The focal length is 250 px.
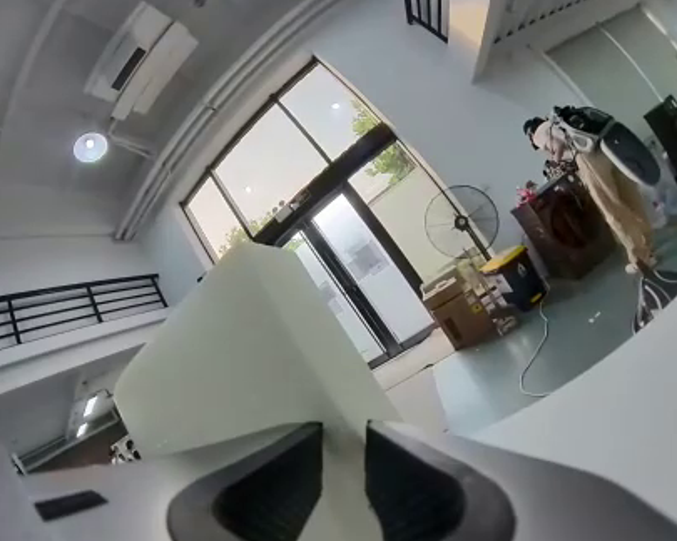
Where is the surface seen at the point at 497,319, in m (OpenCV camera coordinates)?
(1.513, 0.447, 2.121)

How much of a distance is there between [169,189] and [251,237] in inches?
78.55

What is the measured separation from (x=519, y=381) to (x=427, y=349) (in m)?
1.553

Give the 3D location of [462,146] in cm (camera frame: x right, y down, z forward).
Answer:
(143.1, -148.1, 264.6)

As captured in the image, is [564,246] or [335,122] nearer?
[564,246]

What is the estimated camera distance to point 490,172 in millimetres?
2562

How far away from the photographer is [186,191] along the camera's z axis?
4235 millimetres

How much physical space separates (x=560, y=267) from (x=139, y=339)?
17.614 ft

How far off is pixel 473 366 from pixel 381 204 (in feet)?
7.479

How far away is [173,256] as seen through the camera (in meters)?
4.116

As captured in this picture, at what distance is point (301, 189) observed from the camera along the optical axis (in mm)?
3542

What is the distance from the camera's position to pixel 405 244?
10.509 ft

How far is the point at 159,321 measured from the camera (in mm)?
3591

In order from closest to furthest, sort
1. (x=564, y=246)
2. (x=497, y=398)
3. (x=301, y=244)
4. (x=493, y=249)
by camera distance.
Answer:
(x=497, y=398) → (x=564, y=246) → (x=493, y=249) → (x=301, y=244)

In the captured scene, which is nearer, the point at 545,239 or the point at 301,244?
the point at 545,239

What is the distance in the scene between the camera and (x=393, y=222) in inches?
127.70

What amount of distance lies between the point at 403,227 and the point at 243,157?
2.852 metres

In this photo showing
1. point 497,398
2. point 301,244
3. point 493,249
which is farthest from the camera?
point 301,244

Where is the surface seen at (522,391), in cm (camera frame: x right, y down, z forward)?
(107.6, 68.6, 116.3)

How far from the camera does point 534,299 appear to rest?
6.382 feet

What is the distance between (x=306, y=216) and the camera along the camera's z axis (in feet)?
11.692

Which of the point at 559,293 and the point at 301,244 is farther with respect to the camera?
the point at 301,244

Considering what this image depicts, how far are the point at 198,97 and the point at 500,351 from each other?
17.914ft
